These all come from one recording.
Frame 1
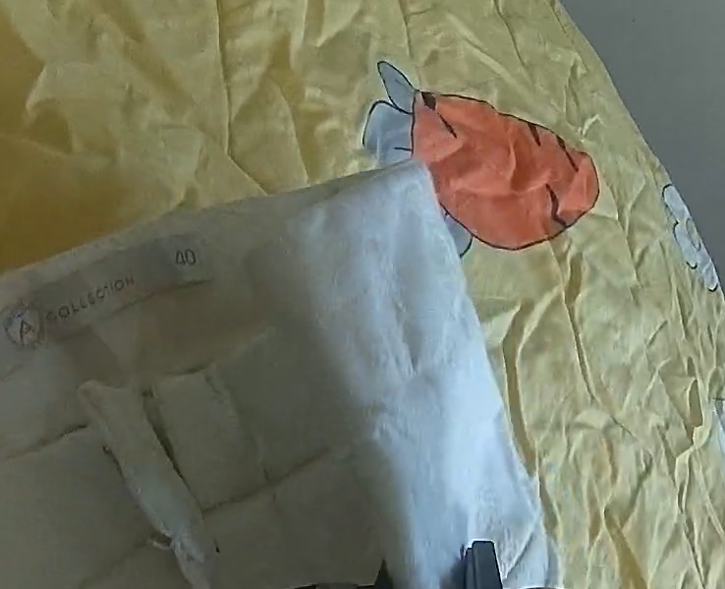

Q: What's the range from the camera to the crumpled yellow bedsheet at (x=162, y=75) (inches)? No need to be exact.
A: 9
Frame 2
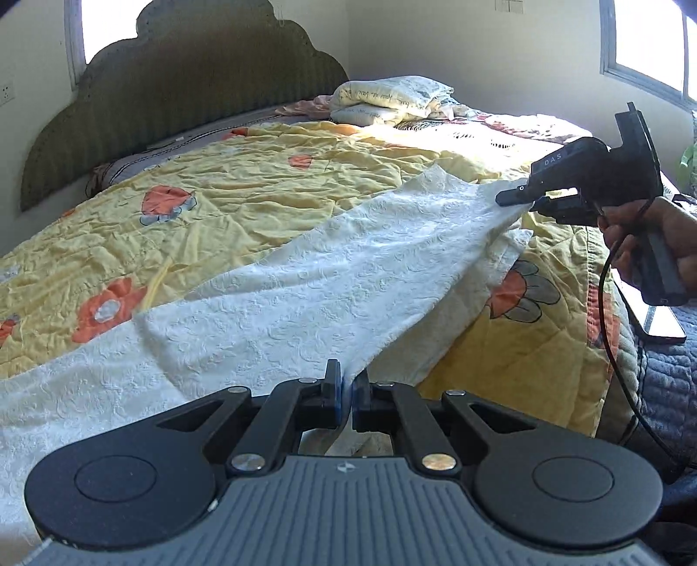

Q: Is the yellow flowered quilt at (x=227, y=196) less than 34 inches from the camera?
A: yes
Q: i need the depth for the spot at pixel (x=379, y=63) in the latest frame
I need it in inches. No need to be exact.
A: 73
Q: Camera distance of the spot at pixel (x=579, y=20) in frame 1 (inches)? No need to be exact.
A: 53
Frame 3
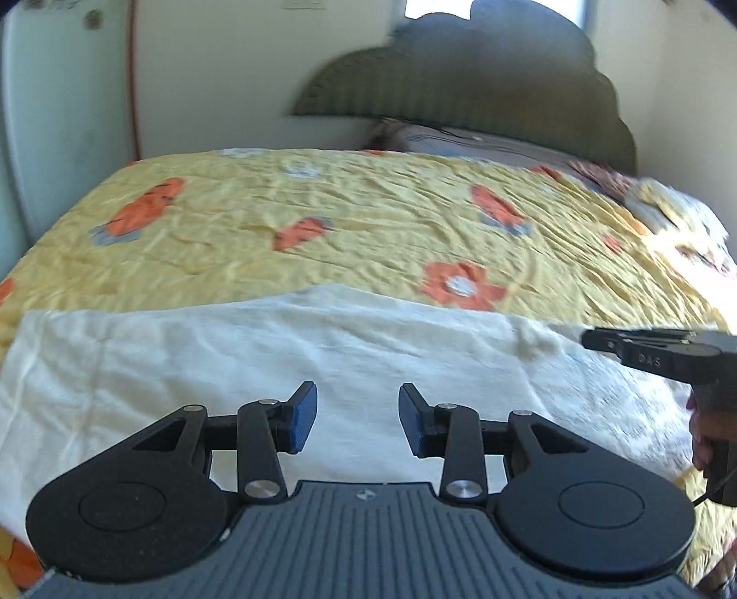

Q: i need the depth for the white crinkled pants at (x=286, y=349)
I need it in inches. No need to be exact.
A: 10
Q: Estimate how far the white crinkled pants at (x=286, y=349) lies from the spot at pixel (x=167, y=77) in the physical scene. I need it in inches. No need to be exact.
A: 60
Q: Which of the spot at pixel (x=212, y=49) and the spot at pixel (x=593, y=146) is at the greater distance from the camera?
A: spot at pixel (x=593, y=146)
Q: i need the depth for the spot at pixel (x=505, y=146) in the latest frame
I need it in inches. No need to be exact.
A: 51
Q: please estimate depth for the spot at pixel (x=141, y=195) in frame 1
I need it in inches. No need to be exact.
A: 8
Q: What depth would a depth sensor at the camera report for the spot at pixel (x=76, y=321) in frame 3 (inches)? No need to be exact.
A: 8
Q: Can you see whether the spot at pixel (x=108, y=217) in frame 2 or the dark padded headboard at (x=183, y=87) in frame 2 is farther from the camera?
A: dark padded headboard at (x=183, y=87) in frame 2
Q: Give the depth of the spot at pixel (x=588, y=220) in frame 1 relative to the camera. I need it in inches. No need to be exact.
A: 17
